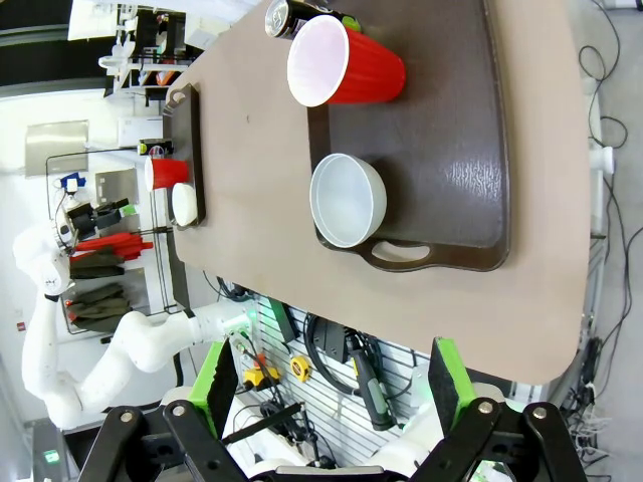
Q1. How far into the scene is the point at 76,230, counting from the camera? In centimetres, please.
A1. The camera is 71.9 centimetres from the point at 76,230.

Q2. Is the point at 409,159 located more distant from the camera compared to the point at 548,243?
A2. yes

Q3. What is the distance between the camera and the point at 516,56? In centimetres, please.
A3. That's 28.3 centimetres.

Q4. Distance of the point at 161,36 from the lens? In centimetres, please.
A4. The camera is 264.5 centimetres from the point at 161,36.

Q5. How far do you reckon the point at 129,236 is from the point at 548,243? In centimetres, please.
A5. Looks like 430.1 centimetres.

Q6. What is the distance between the camera and the point at 129,236? In centimetres, please.
A6. Its depth is about 380.2 centimetres.

Q7. For this image, determine the depth of the point at 598,286. In centimetres, please.
A7. 99.1 centimetres from the camera.

